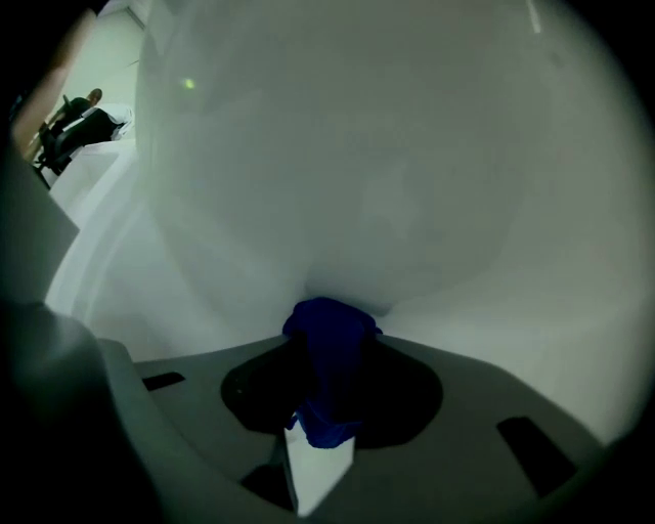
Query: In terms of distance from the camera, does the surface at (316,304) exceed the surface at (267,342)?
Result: Yes
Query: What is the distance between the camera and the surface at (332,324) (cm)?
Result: 9.6
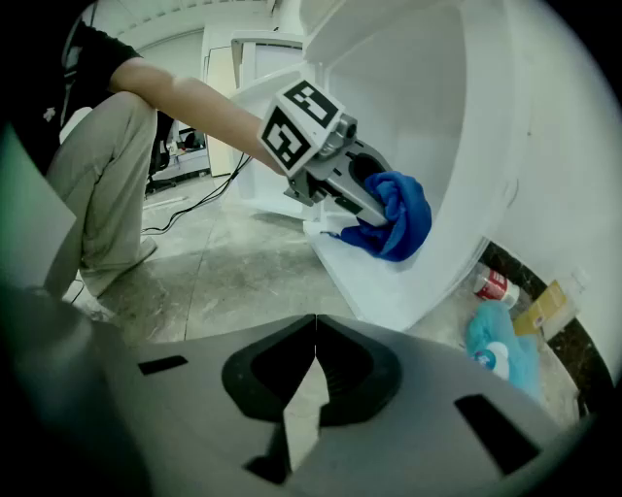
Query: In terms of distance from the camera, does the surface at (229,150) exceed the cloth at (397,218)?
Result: Yes
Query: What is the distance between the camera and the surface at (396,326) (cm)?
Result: 14.5
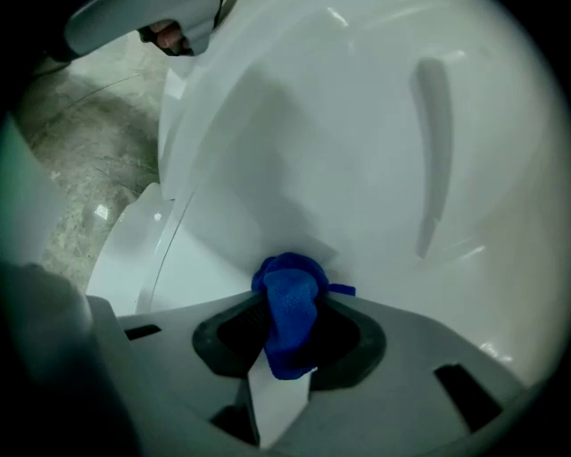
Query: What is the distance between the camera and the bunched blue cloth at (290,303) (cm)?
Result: 7.8
